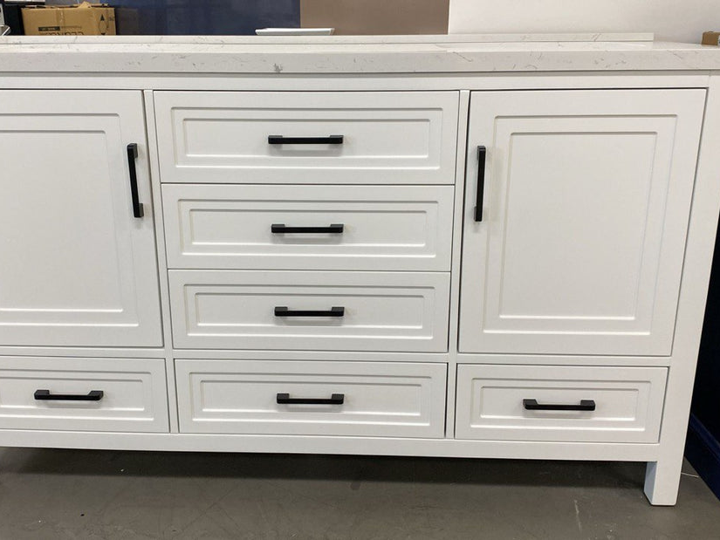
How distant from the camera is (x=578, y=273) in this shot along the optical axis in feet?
4.74

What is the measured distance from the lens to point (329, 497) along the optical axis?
1614mm

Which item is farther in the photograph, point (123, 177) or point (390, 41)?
point (390, 41)

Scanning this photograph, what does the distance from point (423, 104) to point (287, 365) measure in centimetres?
61

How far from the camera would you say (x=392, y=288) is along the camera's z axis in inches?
57.5

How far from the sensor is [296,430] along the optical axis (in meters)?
1.57

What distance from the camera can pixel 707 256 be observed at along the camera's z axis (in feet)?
4.67

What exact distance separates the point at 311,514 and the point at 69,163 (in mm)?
891

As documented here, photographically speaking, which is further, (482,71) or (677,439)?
(677,439)

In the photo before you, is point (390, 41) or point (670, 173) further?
point (390, 41)

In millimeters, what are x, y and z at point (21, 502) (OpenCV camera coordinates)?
(-761, 522, 1579)

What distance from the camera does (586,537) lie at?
1499mm

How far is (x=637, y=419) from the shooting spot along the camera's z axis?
1544 mm

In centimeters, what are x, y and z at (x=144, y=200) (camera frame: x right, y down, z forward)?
(-43, -14, 140)

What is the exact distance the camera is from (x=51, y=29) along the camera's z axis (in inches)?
127

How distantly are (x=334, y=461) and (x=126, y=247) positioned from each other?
2.40 feet

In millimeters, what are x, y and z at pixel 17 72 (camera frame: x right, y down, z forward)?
(-644, -371, 1322)

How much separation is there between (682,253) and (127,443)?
1.23m

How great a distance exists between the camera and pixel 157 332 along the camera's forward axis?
1.49 metres

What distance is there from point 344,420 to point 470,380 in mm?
286

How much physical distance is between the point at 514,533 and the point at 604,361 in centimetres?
40
